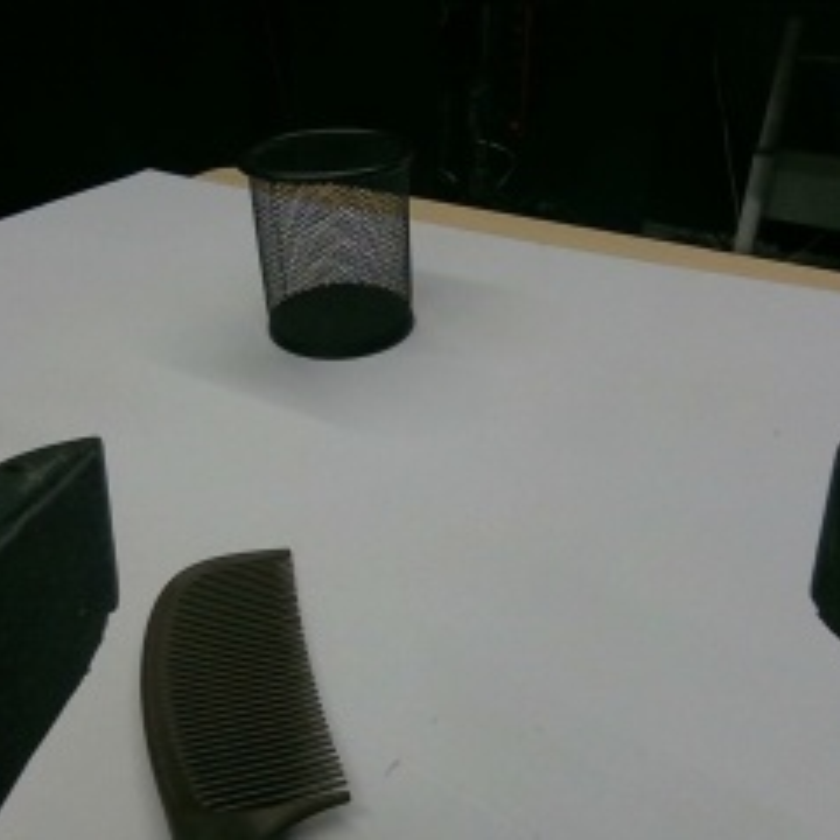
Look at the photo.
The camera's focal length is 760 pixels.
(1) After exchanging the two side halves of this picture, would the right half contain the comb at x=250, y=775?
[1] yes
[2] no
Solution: 1
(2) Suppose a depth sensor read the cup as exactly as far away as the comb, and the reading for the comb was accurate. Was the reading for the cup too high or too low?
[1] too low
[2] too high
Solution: 1
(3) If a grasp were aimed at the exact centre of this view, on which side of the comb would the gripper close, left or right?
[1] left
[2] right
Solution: 2
